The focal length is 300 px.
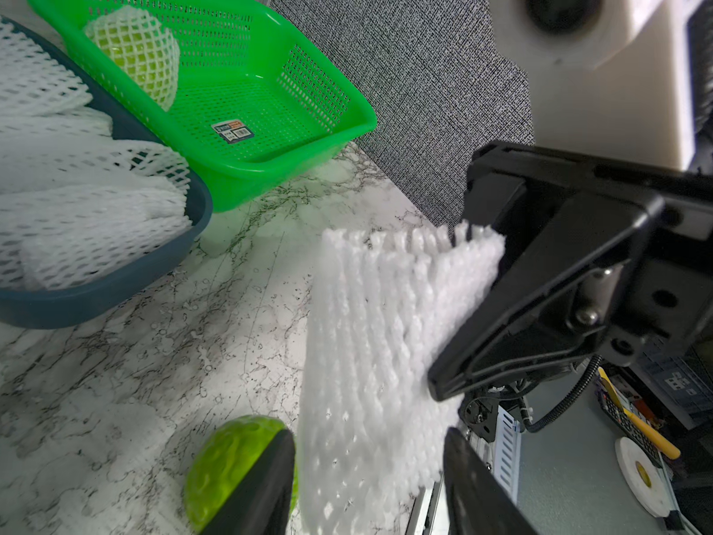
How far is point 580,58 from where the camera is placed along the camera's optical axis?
0.073 m

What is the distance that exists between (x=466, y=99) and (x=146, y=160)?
0.564 m

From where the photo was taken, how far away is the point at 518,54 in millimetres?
83

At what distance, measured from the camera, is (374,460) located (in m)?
0.092

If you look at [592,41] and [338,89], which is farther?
[338,89]

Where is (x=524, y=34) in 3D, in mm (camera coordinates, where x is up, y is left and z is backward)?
(58, -45, -79)

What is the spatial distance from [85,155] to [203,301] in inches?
5.23

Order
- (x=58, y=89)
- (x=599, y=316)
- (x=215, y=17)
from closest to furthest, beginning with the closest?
(x=599, y=316) → (x=58, y=89) → (x=215, y=17)

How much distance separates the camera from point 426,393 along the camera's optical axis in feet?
0.304

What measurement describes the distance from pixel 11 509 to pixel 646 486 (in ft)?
2.780

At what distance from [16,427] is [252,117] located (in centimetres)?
42.3

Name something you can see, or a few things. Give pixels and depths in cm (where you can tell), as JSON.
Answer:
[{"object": "spare foam nets", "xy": [41, 222]}, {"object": "dark blue tray", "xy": [66, 306], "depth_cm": 18.7}]

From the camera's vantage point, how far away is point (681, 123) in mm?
83

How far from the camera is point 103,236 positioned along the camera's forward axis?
0.209 m

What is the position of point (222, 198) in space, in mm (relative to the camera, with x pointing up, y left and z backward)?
(67, 138, -313)

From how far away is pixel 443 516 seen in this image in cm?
29.9

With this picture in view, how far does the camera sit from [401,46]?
0.589 meters

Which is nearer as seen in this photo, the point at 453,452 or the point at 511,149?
the point at 453,452
